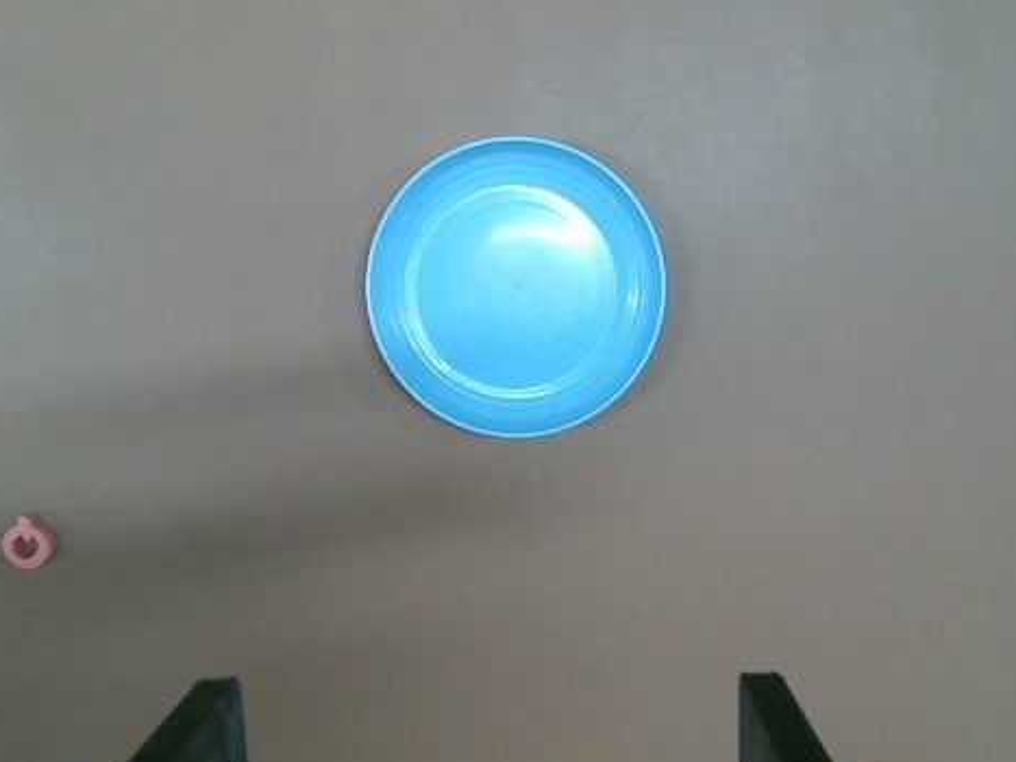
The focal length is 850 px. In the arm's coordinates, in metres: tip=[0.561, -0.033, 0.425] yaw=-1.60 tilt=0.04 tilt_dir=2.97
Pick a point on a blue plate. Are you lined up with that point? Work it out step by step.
Blue plate: at (516, 262)
Going straight down, the gripper lands at: (529, 373)
Error right in the picture ≈ -0.008 m
Error up in the picture ≈ 0.077 m
Picture right, in the arm's axes = (cos(yaw), sin(yaw)) = (cos(-1.60), sin(-1.60)) = (-0.029, -1.000)
Picture up, in the arm's axes = (-sin(yaw), cos(yaw)) = (1.000, -0.029)
Move = error right · picture right + error up · picture up = -0.008 · (-0.029, -1.000) + 0.077 · (1.000, -0.029) = (0.077, 0.006) m
New position = tip + move = (0.561, -0.033) + (0.077, 0.006) = (0.638, -0.027) m
Distance to move = √(0.077² + 0.006²) = 0.077 m
Lined up (within 0.02 m)? 0.077 ≥ 0.02, so no
